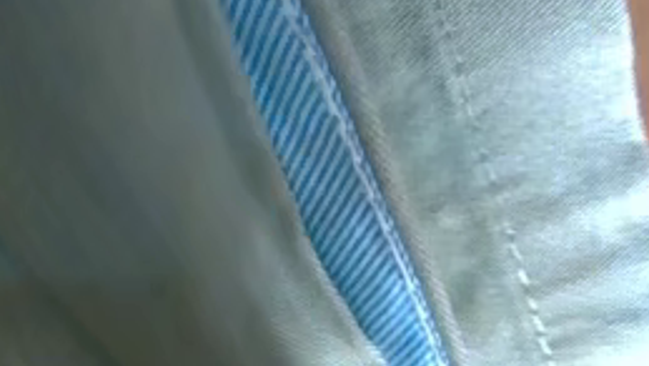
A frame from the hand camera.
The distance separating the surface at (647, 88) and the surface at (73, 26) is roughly seven centimetres.
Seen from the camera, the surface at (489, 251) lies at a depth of ten centimetres.
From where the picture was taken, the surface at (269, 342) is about ten centimetres away.
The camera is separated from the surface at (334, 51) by nine centimetres.
